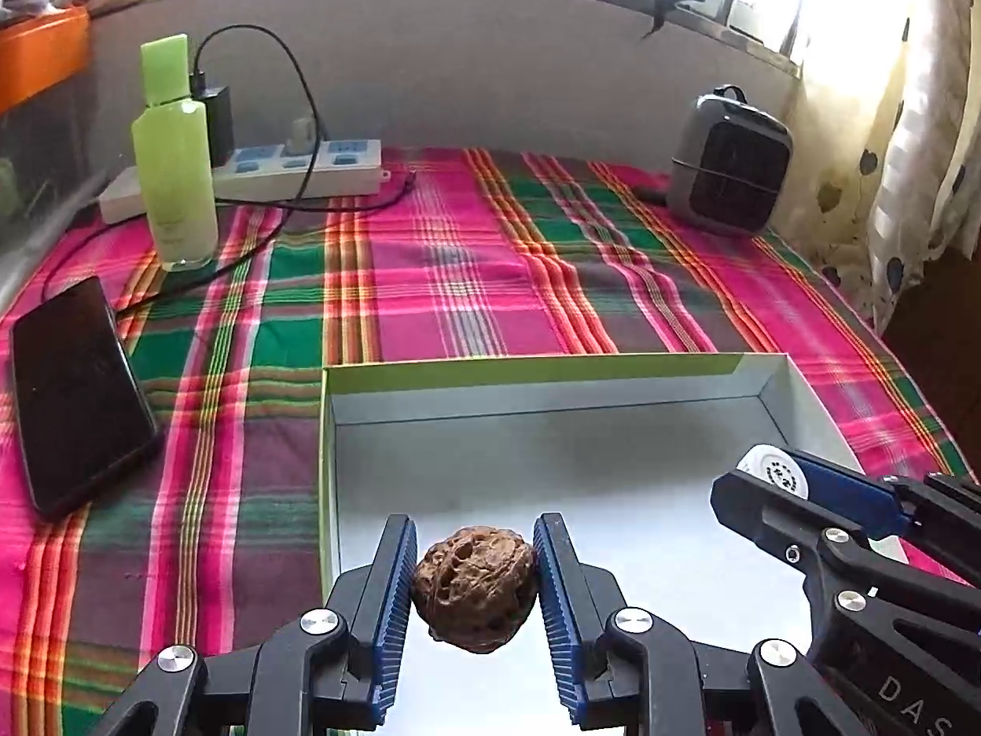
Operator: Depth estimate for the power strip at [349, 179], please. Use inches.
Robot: approximately 13.6in
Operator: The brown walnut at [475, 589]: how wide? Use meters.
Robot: approximately 0.028m
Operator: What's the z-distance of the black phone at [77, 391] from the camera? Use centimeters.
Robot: approximately 18.3cm
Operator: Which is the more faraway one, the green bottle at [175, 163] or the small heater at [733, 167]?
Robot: the small heater
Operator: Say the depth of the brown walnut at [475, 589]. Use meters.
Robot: approximately 0.094m
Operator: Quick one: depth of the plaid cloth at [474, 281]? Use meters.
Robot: approximately 0.291m
